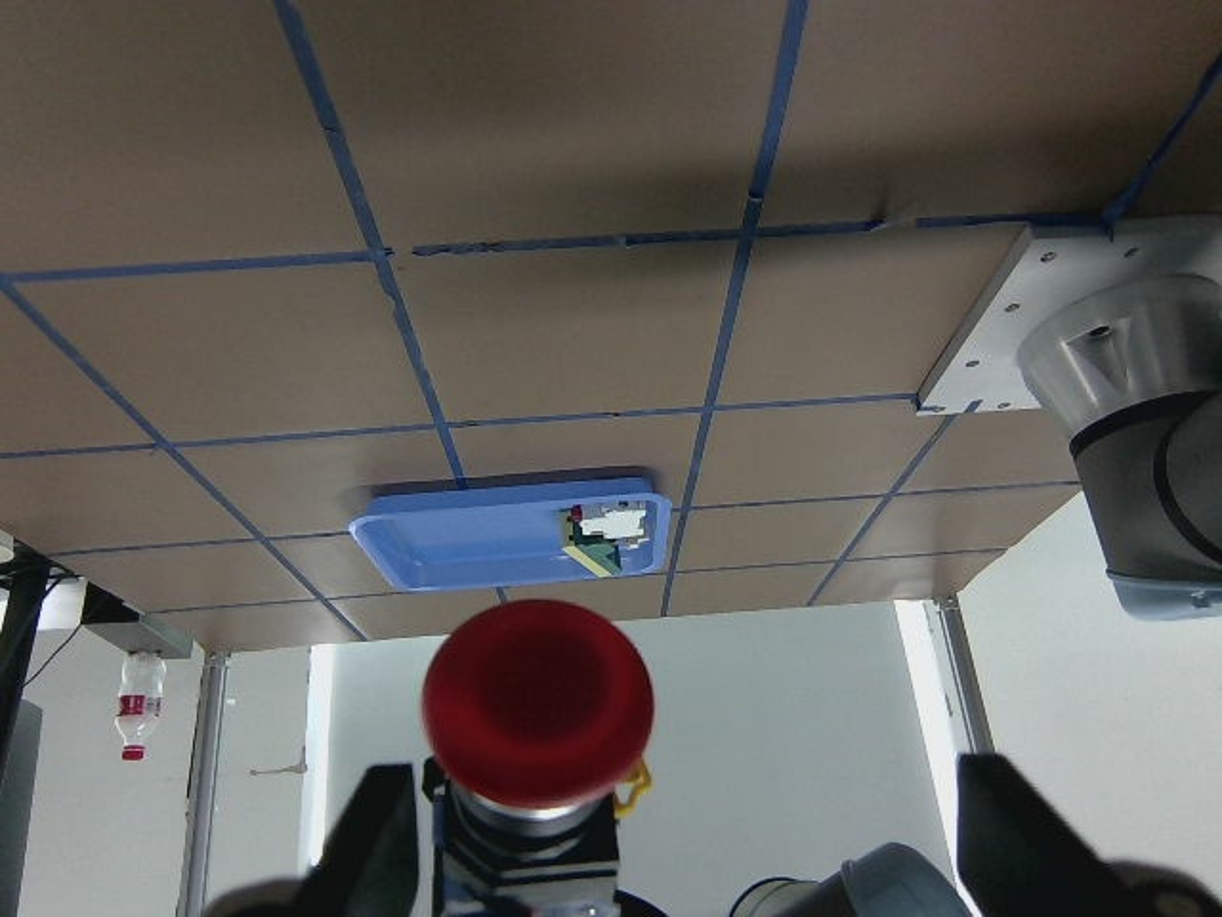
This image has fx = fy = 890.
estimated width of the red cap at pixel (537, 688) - 4.1 cm
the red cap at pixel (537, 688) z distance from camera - 15.8 cm
